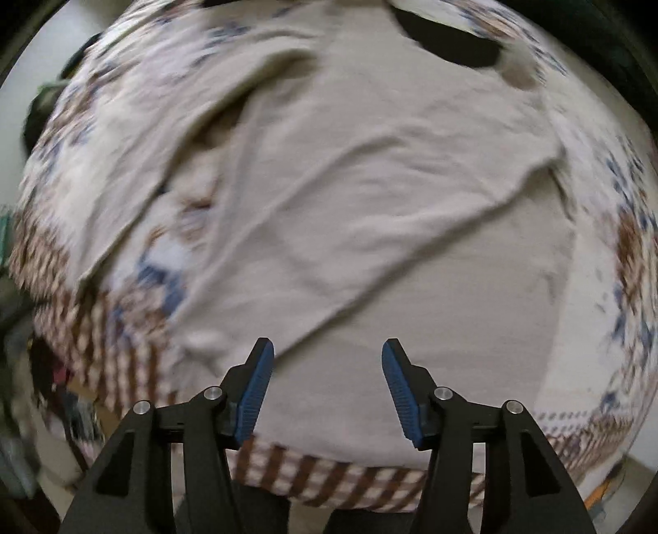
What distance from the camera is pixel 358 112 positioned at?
6.62 inches

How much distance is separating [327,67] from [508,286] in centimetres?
23.9

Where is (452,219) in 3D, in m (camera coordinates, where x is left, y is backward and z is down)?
(-0.084, -0.159, -0.041)

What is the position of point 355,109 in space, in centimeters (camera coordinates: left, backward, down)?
(-1.9, -16.8, -13.5)

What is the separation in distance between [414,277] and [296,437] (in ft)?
0.500

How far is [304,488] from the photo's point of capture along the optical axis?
0.168 meters

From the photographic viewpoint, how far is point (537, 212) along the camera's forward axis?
147 mm

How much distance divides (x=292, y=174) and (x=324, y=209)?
0.122 ft

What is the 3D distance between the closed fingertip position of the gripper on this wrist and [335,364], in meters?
0.047

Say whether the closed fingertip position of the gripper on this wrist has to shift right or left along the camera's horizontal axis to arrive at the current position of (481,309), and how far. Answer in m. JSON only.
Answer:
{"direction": "right", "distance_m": 0.106}

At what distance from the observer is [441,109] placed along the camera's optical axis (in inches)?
6.25

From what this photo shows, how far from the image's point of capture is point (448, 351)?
16.0 centimetres

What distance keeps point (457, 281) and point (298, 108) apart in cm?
18.4

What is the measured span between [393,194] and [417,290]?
0.068 metres

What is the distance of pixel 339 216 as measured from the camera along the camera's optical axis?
16.9 cm

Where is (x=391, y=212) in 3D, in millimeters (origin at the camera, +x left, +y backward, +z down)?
(-40, -165, -45)

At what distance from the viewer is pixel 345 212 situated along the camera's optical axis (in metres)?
0.169

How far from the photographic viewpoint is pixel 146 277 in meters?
0.188

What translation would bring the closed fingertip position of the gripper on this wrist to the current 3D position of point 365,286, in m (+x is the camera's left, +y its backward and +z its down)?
(-0.021, -0.037, -0.031)

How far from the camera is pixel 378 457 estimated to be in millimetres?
162

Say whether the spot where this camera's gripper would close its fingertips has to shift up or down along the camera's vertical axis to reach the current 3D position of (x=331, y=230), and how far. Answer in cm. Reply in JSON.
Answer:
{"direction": "up", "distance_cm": 6.9}

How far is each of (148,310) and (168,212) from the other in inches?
3.63
